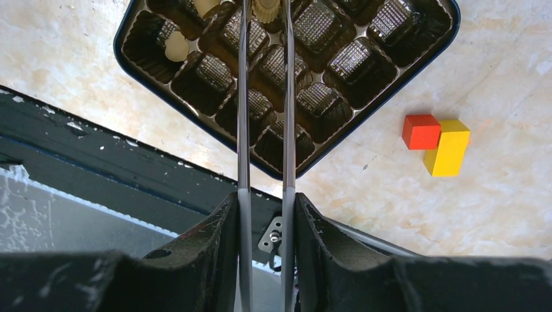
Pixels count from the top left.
- distance from camera to the blocks located at (437,145)?
- 0.261m
- I'd like the distance from the camera to the spot at pixel (421,238).
- 0.360m
- Estimate how far the blocks located at (437,145) lies from the box located at (138,44) in the physical scene.
- 0.275m
- Given the box located at (138,44) and the spot at pixel (4,188), return the one closer to the camera.
- the box located at (138,44)
- What's the camera's distance to the spot at pixel (220,299)?
- 0.077m
- Who's closer to the camera, the spot at pixel (321,231) or the spot at pixel (226,150)?
- the spot at pixel (321,231)
- Quick one: depth of the spot at pixel (168,216)?
- 0.371m
- At what distance from the camera does the spot at pixel (94,208) appear?
- 0.377m
